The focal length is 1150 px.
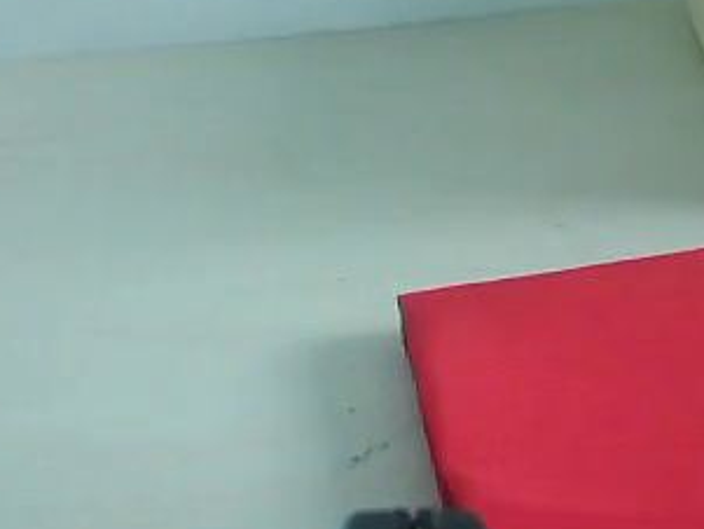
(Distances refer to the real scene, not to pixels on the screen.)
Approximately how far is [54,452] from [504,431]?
154 mm

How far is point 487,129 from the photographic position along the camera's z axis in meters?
0.554

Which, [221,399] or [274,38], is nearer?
[221,399]

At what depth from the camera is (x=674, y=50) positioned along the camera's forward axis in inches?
23.71

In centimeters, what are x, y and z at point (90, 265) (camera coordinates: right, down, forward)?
(-11.1, 0.1, 49.4)

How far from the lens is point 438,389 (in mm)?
378

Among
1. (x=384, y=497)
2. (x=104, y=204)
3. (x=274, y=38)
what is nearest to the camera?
(x=384, y=497)

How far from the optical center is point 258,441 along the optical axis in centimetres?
38.9

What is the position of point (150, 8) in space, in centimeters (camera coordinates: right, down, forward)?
(-11.4, -14.5, 66.5)

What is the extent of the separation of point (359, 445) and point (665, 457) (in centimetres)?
10.0

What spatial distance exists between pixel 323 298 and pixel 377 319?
0.027 m

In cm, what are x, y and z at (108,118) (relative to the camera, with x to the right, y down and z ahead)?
(-12.6, -7.6, 61.0)

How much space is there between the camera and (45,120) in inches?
24.21

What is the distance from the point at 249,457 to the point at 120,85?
0.319 m

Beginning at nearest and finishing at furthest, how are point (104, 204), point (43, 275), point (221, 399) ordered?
point (221, 399) → point (43, 275) → point (104, 204)

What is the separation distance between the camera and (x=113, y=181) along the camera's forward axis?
552mm

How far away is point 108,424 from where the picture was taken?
0.406 meters

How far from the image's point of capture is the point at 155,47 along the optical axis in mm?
678

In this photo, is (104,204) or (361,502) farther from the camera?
(104,204)

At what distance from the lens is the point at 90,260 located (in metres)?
0.496

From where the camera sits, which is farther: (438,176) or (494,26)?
(494,26)

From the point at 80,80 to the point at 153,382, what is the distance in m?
0.283
